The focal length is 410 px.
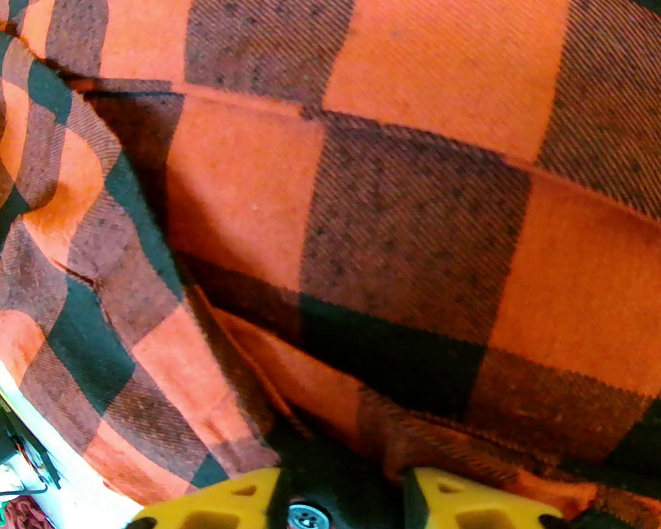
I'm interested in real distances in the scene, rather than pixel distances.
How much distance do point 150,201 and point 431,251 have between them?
71 mm

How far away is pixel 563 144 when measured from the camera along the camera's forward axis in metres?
0.06

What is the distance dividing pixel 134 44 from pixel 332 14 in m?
0.06

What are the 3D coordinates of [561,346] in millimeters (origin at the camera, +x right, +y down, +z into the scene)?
(44, 16, 68)

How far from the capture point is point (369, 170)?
73 mm

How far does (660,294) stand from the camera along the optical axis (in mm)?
56

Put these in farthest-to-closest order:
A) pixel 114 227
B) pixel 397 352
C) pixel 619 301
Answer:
pixel 114 227
pixel 397 352
pixel 619 301

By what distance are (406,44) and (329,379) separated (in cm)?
6.9

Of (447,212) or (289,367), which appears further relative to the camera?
(289,367)

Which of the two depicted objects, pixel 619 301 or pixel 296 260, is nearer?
pixel 619 301

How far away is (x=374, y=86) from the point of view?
2.60 inches

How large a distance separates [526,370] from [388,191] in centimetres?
4.4

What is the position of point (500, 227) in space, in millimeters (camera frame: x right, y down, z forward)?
(30, -6, 67)

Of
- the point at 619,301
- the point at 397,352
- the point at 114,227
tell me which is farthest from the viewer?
the point at 114,227

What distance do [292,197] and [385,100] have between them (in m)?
0.03

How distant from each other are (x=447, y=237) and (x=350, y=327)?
29 millimetres

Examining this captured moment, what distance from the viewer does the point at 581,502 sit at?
0.219ft

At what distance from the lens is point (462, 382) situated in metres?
0.08

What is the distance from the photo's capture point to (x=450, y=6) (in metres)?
0.06

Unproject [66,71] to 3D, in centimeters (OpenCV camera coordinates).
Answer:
(-8.9, -6.5, 10.3)

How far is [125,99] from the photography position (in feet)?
0.31

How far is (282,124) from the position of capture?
0.253 feet

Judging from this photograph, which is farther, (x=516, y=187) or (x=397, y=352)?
(x=397, y=352)
